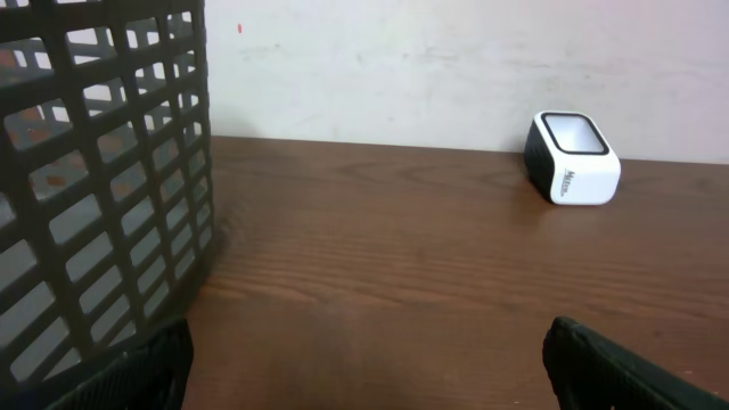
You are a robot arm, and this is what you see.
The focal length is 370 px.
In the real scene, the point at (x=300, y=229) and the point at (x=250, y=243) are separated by 5.4 centimetres, point to point.
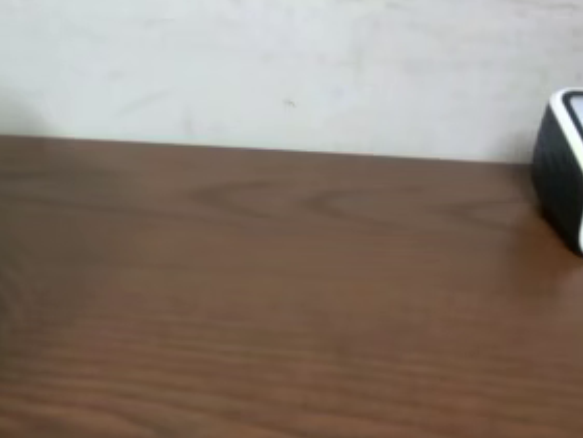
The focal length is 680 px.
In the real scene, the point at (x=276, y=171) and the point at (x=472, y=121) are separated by 17.2 centimetres, point to point.
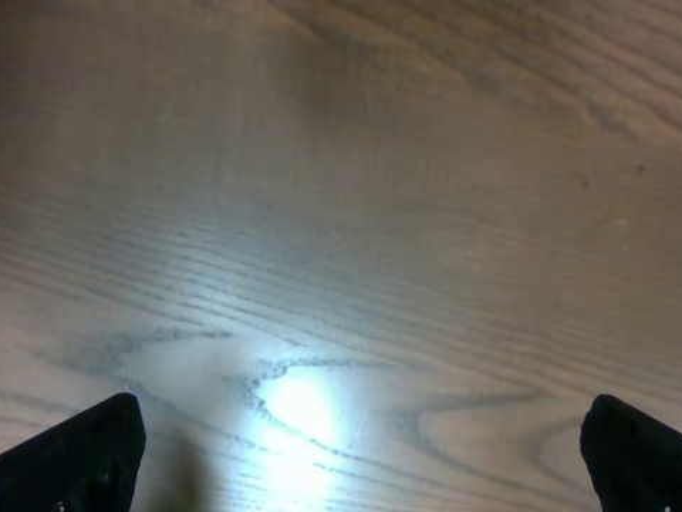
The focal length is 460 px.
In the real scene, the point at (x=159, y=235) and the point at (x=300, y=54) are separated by 13.0 centimetres, point to point.
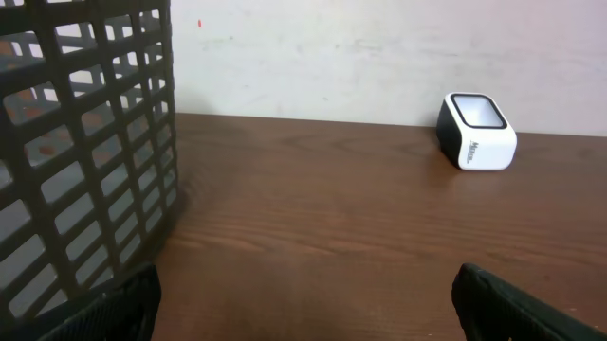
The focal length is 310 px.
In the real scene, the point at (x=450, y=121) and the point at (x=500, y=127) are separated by 6.9 centimetres, point to point.
